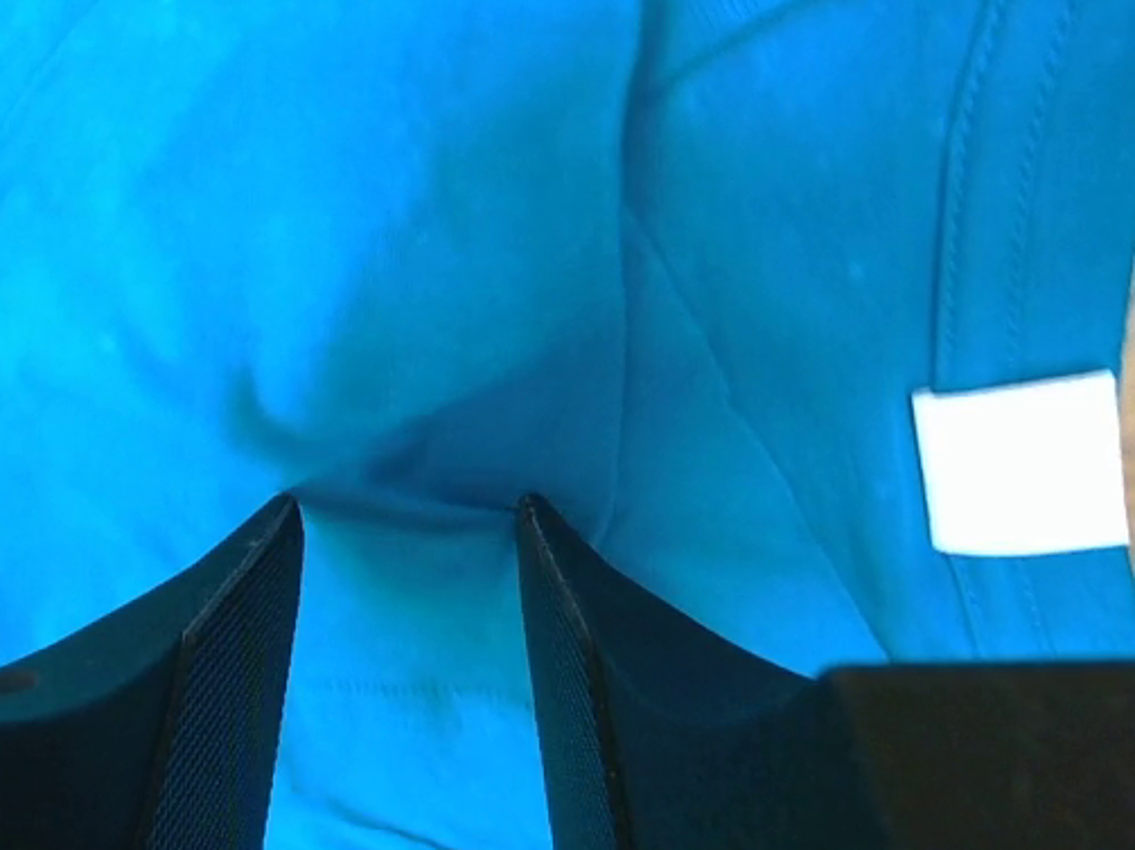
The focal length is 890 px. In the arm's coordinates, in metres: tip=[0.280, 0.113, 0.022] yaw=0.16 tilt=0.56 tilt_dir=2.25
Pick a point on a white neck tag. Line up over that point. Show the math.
White neck tag: pixel (1018, 458)
Going straight down, the gripper lands at: (421, 495)
Offset right in the picture: about 0.090 m
Offset up in the picture: about 0.018 m
Picture right, in the arm's axes = (cos(yaw), sin(yaw)) = (cos(0.16), sin(0.16)) = (0.987, 0.159)
Picture up, in the arm's axes = (-sin(yaw), cos(yaw)) = (-0.159, 0.987)
Move = offset right * picture right + offset up * picture up = 0.090 * (0.987, 0.159) + 0.018 * (-0.159, 0.987) = (0.086, 0.032) m
Goal = tip + move = (0.280, 0.113) + (0.086, 0.032) = (0.366, 0.145) m
Distance to move = sqrt(0.086^2 + 0.032^2) = 0.092 m
Lined up before the move (within 0.02 m)? 0.092 >= 0.02, so no
